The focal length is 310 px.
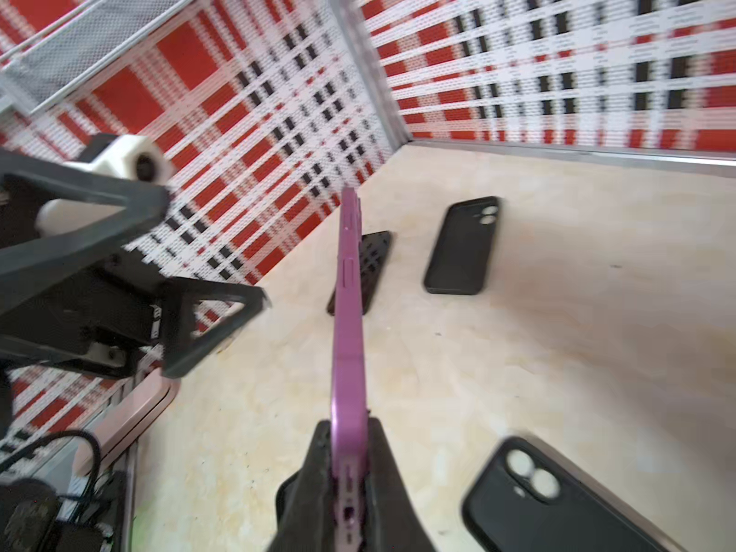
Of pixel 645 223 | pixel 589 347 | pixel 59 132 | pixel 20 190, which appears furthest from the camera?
pixel 59 132

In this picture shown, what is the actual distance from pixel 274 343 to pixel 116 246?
369 millimetres

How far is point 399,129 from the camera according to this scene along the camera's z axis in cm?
71.7

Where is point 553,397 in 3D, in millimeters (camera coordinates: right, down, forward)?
(149, 92, 263)

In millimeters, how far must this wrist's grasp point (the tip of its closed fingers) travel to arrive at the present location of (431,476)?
211

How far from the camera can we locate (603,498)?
212mm

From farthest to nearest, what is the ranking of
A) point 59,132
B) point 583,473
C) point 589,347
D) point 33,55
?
1. point 59,132
2. point 33,55
3. point 589,347
4. point 583,473

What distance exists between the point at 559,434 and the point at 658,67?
0.38m

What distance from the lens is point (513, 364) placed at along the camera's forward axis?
0.29 metres

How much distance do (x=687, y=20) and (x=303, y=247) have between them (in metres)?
0.56

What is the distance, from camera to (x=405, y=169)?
61.4 centimetres

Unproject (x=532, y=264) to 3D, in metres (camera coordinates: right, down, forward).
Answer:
(0.179, -0.012, 0.350)

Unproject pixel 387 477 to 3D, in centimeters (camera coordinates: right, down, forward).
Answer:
(0.4, 4.2, 7.1)

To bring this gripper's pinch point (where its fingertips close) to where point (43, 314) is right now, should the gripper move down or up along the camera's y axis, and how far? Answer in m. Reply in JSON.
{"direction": "up", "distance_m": 0.032}

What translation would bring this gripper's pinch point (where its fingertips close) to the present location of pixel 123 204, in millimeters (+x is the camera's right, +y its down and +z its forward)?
(-94, -76, 25)

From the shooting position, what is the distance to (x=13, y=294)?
0.344 feet

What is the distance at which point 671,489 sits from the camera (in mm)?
205

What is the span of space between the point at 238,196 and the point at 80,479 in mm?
516

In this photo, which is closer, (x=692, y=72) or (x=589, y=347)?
(x=589, y=347)

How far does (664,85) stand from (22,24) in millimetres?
783

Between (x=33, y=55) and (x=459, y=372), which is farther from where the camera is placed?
(x=33, y=55)

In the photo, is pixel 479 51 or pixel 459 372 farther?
pixel 479 51

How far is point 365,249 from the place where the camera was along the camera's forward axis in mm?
496

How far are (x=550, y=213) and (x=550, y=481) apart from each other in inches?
10.67

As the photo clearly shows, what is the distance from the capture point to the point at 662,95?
1.205 feet

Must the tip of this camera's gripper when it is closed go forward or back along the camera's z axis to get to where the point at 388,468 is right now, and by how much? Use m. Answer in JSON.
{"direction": "back", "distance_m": 0.021}

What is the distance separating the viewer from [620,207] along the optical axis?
345 millimetres
